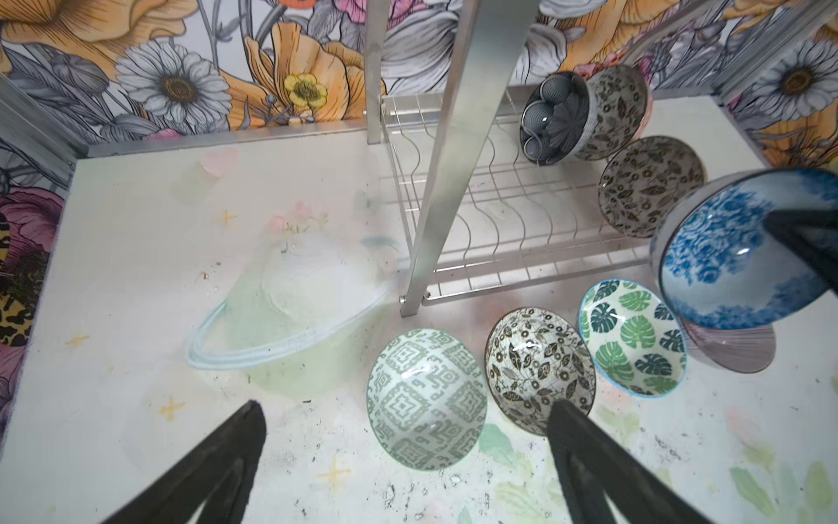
If I flick the grey-green patterned bowl near (x=630, y=328) sideways toward whichever left-or-right border of the image is closest, does it go right or left?
Right.
If the robot shifts sideways to the camera's right, does it go toward or away from the blue-white floral bowl near (x=734, y=282)?
Toward.
